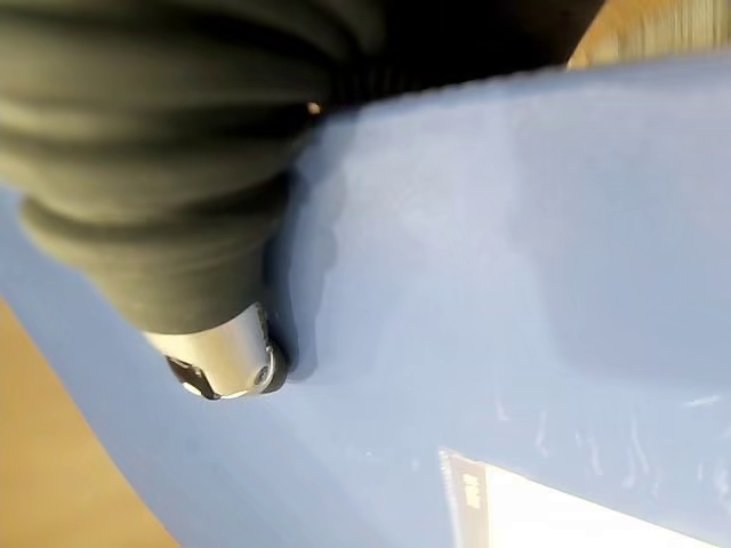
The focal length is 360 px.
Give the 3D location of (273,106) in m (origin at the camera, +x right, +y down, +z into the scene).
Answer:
(-0.015, -0.035, 0.068)

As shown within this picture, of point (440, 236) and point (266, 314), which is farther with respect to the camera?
point (266, 314)

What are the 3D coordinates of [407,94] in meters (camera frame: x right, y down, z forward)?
(0.011, -0.038, 0.070)

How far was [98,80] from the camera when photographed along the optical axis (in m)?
0.062

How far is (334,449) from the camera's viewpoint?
0.140 meters

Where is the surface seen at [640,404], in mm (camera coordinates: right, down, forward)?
(60, 24, 74)

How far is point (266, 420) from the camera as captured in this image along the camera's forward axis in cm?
15.0

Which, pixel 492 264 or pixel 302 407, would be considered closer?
pixel 492 264

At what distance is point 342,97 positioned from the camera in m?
0.070

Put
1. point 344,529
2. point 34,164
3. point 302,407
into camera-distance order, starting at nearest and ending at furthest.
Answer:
point 34,164 < point 302,407 < point 344,529

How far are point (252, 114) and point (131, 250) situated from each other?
37 millimetres

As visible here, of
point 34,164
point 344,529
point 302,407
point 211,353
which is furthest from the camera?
point 344,529

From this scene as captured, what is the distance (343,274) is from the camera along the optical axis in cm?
9.2

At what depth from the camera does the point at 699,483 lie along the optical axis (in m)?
0.076

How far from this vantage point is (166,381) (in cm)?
16.5

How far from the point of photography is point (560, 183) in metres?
0.061

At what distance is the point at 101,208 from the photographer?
6.7 centimetres

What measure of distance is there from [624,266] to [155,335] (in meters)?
0.109

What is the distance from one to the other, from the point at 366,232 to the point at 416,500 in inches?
4.21

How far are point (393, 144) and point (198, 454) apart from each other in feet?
0.590

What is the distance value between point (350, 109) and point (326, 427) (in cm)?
10.9

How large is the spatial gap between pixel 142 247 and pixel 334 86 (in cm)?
5.0

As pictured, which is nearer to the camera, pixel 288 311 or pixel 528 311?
pixel 528 311
